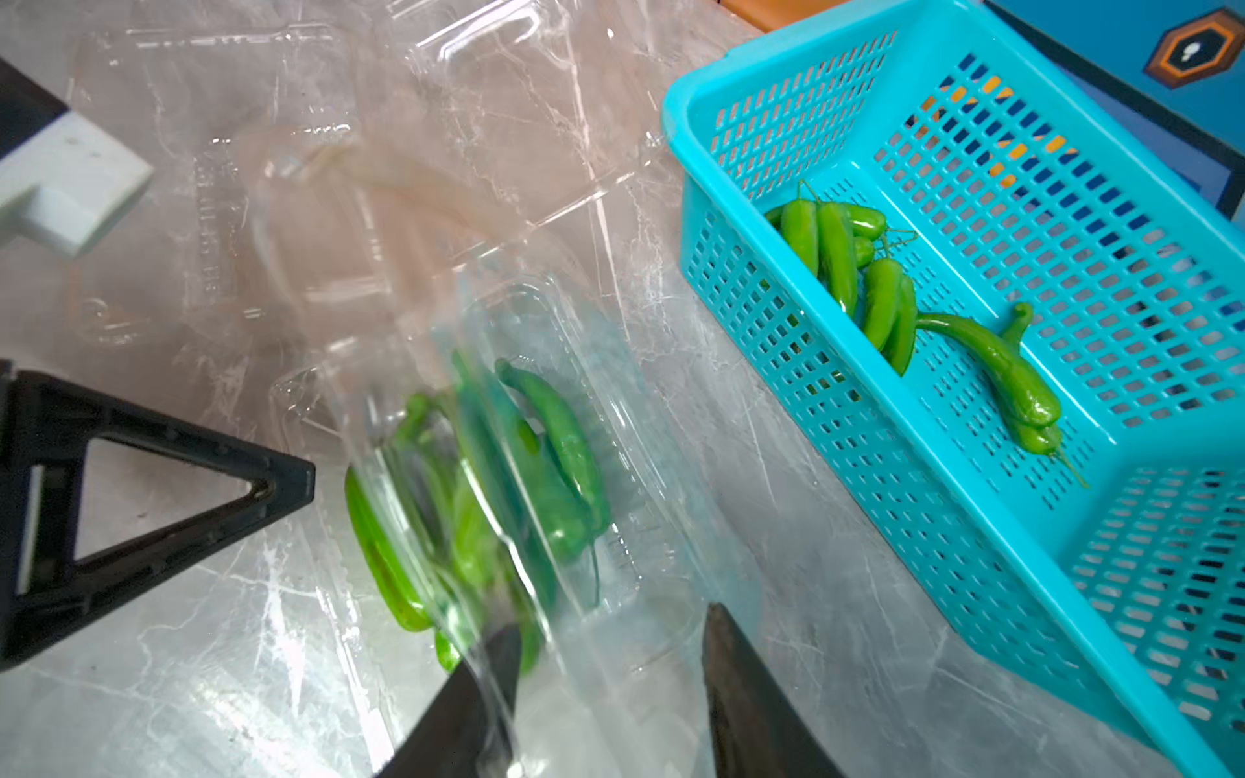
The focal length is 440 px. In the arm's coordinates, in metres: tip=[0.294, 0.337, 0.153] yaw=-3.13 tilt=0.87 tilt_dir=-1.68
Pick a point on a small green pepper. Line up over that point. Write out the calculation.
Small green pepper: at (836, 247)
Spot straight below the gripper: (570, 600)
Error right in the image ≈ 0.157 m
Error up in the image ≈ 0.193 m
Image right, in the arm's axes = (cos(yaw), sin(yaw)) = (cos(-3.13), sin(-3.13)) = (-1.000, -0.012)
Image up, in the arm's axes = (-sin(yaw), cos(yaw)) = (0.012, -1.000)
Move = error right × image right + error up × image up = 0.157 × (-1.000, -0.012) + 0.193 × (0.012, -1.000) = (-0.155, -0.195) m
Target = tip + move = (0.294, 0.337) + (-0.155, -0.195) = (0.139, 0.142) m
Distance to move = √((-0.155)² + (-0.195)²) = 0.249 m
Already lined up (within 0.02 m)? 0.249 ≥ 0.02, so no
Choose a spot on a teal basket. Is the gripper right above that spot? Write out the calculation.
Teal basket: at (901, 104)
Spot straight below the gripper: (570, 600)
Error right in the image ≈ 0.225 m
Error up in the image ≈ 0.312 m
Image right, in the arm's axes = (cos(yaw), sin(yaw)) = (cos(-3.13), sin(-3.13)) = (-1.000, -0.012)
Image up, in the arm's axes = (-sin(yaw), cos(yaw)) = (0.012, -1.000)
Move = error right × image right + error up × image up = 0.225 × (-1.000, -0.012) + 0.312 × (0.012, -1.000) = (-0.221, -0.315) m
Target = tip + move = (0.294, 0.337) + (-0.221, -0.315) = (0.073, 0.022) m
Distance to move = √((-0.221)² + (-0.315)²) = 0.385 m
Lined up (within 0.02 m)? 0.385 ≥ 0.02, so no
